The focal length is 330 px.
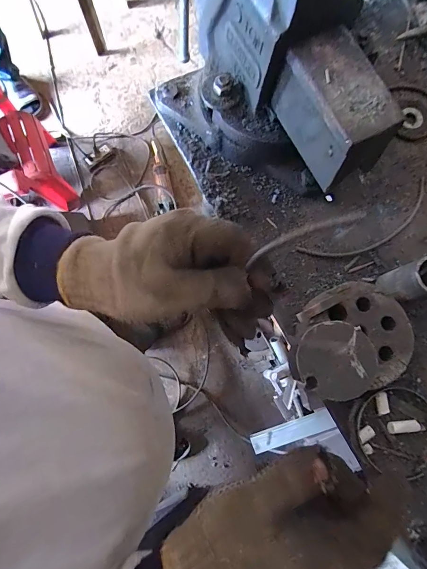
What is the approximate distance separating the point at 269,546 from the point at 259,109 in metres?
0.388

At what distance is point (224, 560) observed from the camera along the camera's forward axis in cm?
19.6

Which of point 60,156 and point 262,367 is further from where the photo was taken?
point 60,156

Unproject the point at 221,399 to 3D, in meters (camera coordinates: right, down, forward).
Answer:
(0.031, 0.426, 1.218)

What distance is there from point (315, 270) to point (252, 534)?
27.8 centimetres

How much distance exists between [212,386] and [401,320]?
0.971 metres

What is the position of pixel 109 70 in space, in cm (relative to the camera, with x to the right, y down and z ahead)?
(-46.5, -95.7, 147.8)

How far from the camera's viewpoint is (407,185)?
0.427 metres

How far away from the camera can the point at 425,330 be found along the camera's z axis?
39.0 centimetres

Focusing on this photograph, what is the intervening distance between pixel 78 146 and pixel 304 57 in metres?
1.333

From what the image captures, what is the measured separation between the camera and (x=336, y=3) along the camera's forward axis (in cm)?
27.9

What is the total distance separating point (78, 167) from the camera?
1.374 m

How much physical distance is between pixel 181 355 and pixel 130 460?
3.239 ft

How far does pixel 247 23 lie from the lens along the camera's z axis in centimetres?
30.3

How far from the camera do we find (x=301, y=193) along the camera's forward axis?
411 millimetres

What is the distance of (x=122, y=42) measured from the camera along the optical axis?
1.501 meters

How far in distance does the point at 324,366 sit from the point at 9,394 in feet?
0.801

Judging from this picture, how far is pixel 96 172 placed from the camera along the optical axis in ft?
4.507

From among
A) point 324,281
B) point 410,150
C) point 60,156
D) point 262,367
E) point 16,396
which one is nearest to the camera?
point 16,396

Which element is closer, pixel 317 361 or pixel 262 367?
pixel 317 361

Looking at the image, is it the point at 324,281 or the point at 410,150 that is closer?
the point at 324,281

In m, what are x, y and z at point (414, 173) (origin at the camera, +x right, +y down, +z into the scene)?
(0.260, -0.144, 0.431)

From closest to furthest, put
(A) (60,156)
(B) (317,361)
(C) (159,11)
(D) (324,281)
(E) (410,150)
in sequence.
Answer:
(B) (317,361)
(D) (324,281)
(E) (410,150)
(A) (60,156)
(C) (159,11)
